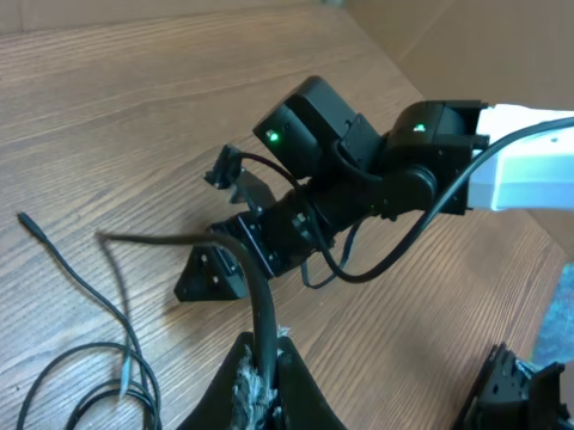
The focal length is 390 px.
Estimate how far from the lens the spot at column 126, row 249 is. 41.7 centimeters
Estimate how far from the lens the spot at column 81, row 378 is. 34.0 centimeters
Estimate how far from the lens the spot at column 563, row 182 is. 25.5 centimeters
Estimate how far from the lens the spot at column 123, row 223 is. 42.9 centimeters
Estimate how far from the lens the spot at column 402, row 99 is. 88.2 centimeters
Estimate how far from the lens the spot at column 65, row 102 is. 46.9 centimeters
